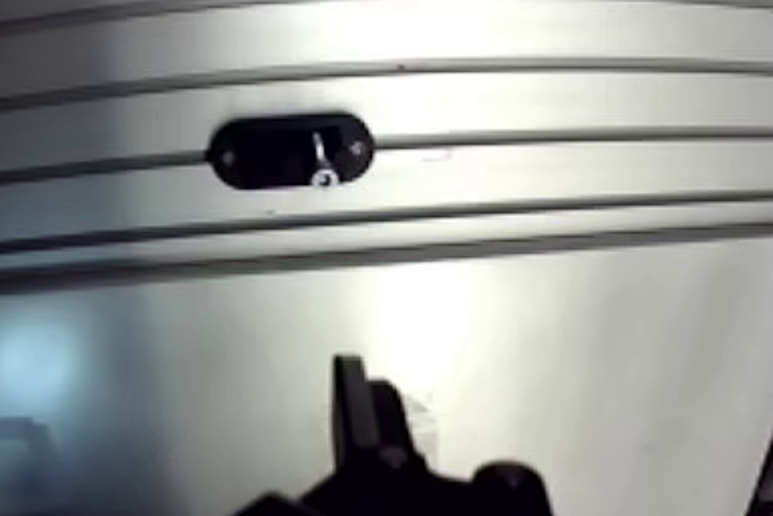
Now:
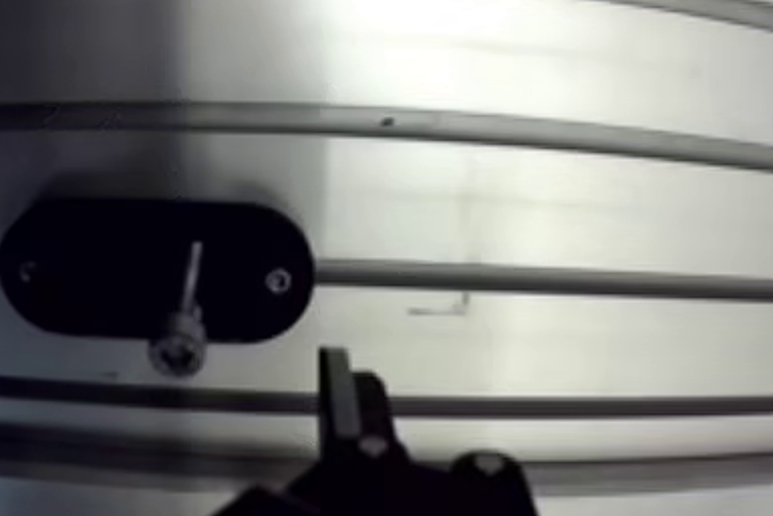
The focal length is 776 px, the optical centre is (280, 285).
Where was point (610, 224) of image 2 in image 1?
[519, 105]
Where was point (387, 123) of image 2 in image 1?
[401, 67]
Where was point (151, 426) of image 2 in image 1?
[292, 240]
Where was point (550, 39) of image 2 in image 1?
[476, 17]
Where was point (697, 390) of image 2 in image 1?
[585, 192]
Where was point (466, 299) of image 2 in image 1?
[451, 151]
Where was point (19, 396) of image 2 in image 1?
[215, 234]
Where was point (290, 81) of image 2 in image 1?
[351, 51]
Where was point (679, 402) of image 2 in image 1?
[576, 200]
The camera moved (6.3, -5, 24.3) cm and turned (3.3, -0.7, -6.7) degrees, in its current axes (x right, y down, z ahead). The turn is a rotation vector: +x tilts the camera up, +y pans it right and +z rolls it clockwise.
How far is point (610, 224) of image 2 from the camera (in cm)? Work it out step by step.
In image 1: (519, 105)
Lens distortion: too large to triangulate
Estimated depth ≈ 24.3 cm
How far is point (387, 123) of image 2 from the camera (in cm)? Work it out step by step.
In image 1: (401, 67)
Lens distortion: too large to triangulate
Estimated depth ≈ 23.6 cm
